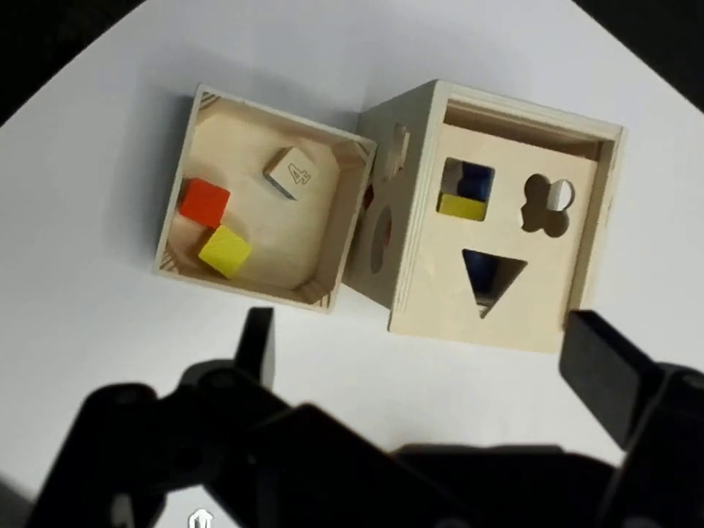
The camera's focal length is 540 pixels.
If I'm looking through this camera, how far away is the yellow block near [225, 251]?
40.4 cm.
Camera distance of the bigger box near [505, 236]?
36.1 cm.
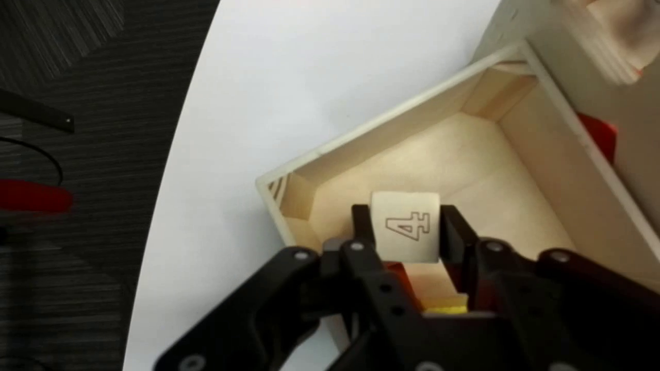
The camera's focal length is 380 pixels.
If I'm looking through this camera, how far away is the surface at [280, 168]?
16.5 cm.
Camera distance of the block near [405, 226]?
16.0 cm.
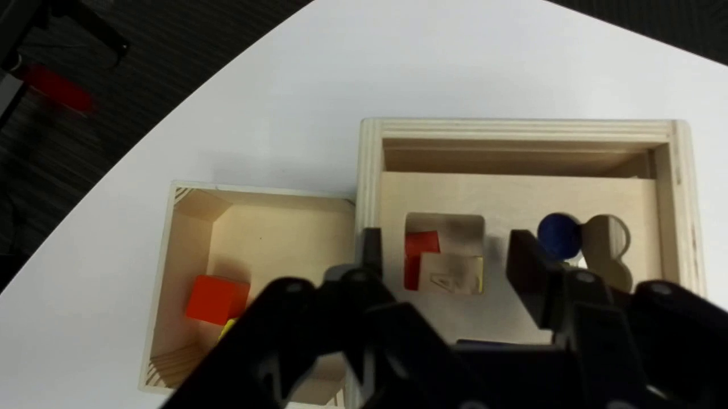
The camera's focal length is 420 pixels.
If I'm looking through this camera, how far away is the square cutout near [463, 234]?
20.1 cm.
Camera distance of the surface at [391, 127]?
18.8 cm.
